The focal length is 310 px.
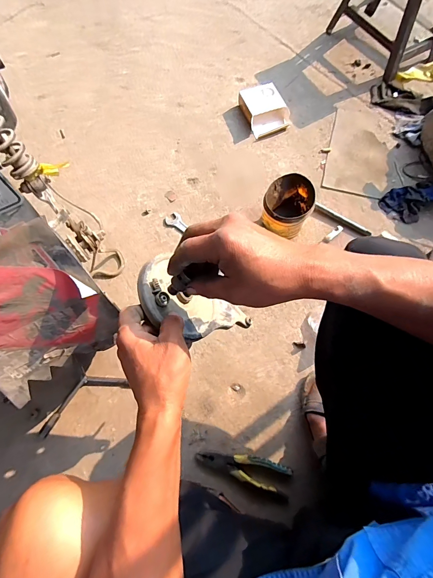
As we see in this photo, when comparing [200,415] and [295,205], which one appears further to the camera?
[295,205]

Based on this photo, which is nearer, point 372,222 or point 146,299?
point 146,299

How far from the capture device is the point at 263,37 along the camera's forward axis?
95.6 centimetres

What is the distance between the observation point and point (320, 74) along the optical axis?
0.90 metres

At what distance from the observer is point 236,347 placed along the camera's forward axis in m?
0.70

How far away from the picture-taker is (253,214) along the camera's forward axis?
31.14 inches

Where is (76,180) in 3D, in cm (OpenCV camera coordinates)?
(-36.6, -28.4, 82.6)

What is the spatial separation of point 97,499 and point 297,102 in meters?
0.99

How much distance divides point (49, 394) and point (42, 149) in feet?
2.10

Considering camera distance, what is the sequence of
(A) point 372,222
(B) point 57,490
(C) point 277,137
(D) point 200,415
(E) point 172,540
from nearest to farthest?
1. (E) point 172,540
2. (B) point 57,490
3. (D) point 200,415
4. (A) point 372,222
5. (C) point 277,137

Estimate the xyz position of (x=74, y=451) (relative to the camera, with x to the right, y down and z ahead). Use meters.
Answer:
(-0.282, 0.322, 0.624)

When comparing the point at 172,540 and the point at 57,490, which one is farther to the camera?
the point at 57,490

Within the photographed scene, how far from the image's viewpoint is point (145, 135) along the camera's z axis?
0.88 m

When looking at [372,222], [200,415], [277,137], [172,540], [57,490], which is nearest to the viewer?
[172,540]

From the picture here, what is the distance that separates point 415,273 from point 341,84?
844 millimetres

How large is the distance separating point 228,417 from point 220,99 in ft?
2.75

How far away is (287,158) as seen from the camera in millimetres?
836

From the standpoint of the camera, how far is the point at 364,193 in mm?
781

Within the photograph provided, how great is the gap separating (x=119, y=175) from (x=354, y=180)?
0.61 metres

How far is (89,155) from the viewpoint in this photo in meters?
0.86

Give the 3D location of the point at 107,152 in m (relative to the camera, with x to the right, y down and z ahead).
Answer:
(-0.299, -0.373, 0.864)

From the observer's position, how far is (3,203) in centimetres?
31.0

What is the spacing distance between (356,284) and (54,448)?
0.65m
